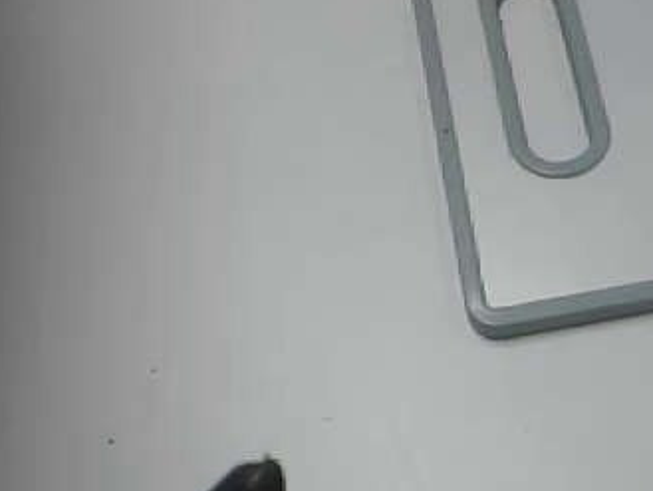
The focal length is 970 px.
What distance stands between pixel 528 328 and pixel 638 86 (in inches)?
4.42

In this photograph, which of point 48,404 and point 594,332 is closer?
point 594,332

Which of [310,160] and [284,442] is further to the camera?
[310,160]

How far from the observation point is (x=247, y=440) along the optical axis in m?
0.347

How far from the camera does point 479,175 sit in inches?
14.69

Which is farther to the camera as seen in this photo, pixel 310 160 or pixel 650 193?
pixel 310 160

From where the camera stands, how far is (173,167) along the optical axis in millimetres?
409

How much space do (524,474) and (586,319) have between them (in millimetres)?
60

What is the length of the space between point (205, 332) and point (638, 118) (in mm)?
185

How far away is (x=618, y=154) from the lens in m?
0.364

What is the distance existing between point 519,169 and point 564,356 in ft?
0.253

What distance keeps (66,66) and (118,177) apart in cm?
6.6

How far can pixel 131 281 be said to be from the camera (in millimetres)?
387

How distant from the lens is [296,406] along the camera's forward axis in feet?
1.144

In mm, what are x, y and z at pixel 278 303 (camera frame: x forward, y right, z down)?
(370, -18, 22)

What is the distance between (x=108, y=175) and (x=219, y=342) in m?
0.092

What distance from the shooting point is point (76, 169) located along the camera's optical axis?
1.371 feet

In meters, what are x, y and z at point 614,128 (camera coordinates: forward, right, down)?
(0.370, 0.111, -0.046)

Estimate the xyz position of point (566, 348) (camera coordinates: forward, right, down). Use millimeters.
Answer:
(338, 85, 37)

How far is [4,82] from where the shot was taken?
0.447 m

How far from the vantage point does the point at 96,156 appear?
1.375ft
